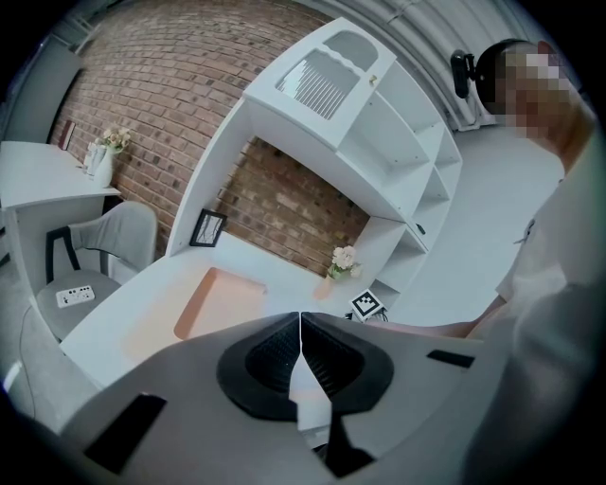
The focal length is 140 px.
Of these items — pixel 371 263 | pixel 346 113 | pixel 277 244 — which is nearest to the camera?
pixel 346 113

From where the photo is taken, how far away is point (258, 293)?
457 millimetres

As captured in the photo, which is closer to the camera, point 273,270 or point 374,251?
point 374,251

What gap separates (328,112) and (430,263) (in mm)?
800

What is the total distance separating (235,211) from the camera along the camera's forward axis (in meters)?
0.642

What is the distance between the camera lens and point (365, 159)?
2.071 feet

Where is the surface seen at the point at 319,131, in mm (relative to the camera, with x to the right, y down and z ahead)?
(52, -299, 325)

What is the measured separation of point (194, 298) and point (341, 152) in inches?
30.40

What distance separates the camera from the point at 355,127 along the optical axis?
0.563 meters

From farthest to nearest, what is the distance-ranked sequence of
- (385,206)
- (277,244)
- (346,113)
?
(277,244) > (385,206) > (346,113)

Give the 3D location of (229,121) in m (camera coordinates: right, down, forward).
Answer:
(-0.185, -0.318, 0.287)

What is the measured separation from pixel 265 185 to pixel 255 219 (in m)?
0.171

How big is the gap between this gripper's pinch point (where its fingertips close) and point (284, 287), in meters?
0.532

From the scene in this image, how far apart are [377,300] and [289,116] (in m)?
0.520

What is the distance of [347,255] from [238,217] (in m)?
0.536

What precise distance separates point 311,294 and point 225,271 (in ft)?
1.464

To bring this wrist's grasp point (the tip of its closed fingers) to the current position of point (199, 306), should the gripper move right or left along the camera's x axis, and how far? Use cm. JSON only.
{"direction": "left", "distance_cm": 24.4}

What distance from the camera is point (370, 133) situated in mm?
547

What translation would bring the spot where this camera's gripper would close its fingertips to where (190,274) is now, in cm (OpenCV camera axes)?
(-32.6, 4.0, 24.3)

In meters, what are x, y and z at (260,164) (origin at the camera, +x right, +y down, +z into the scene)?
(-0.182, -0.364, 0.605)

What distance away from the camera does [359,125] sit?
540 millimetres

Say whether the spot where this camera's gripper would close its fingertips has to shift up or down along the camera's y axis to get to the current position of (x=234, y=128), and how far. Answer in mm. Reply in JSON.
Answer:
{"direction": "up", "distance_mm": 390}

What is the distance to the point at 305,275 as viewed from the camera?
728mm

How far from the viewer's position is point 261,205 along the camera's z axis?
66.1 cm

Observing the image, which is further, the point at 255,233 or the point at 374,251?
the point at 255,233

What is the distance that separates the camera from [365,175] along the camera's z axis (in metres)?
0.410

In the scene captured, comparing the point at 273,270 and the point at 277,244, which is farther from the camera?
the point at 277,244
